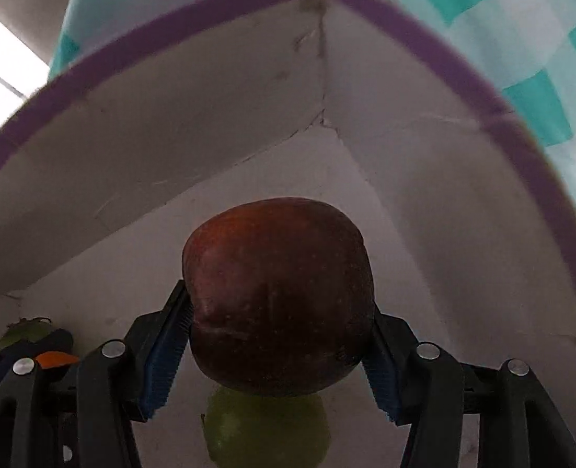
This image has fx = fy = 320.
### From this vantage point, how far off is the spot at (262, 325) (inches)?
3.3 in.

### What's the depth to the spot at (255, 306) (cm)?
8.5 cm.

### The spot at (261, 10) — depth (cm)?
8.7 cm.

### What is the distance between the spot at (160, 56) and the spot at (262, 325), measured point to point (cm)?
9.3 cm.

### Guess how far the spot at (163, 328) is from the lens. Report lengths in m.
0.087 m.

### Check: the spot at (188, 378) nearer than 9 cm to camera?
No.

